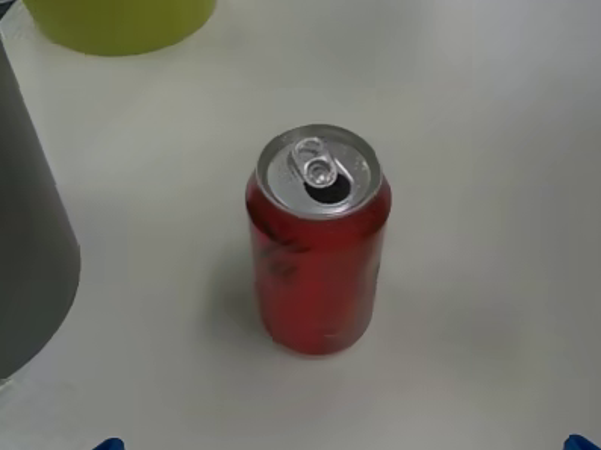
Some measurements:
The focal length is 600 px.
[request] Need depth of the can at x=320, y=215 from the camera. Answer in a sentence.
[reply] The estimated depth of the can at x=320, y=215 from the camera is 0.248 m.
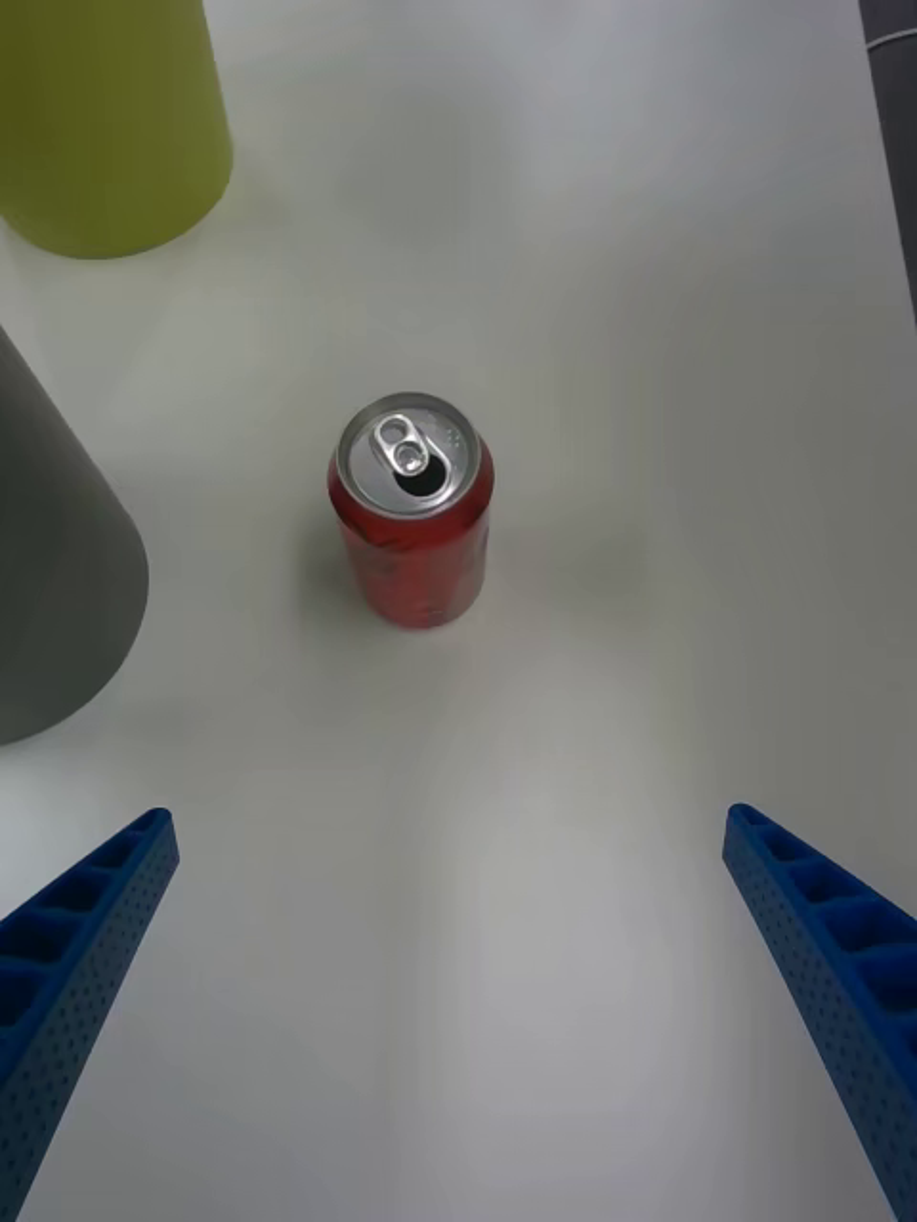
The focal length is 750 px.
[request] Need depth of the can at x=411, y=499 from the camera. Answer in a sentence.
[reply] The estimated depth of the can at x=411, y=499 from the camera is 0.281 m.
